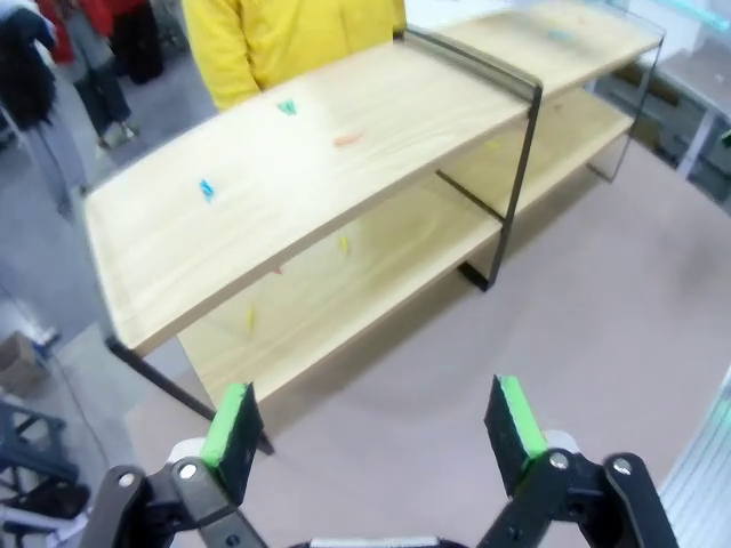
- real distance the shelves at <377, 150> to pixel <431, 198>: 22 centimeters
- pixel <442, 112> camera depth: 35 centimeters
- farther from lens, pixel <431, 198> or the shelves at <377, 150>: pixel <431, 198>
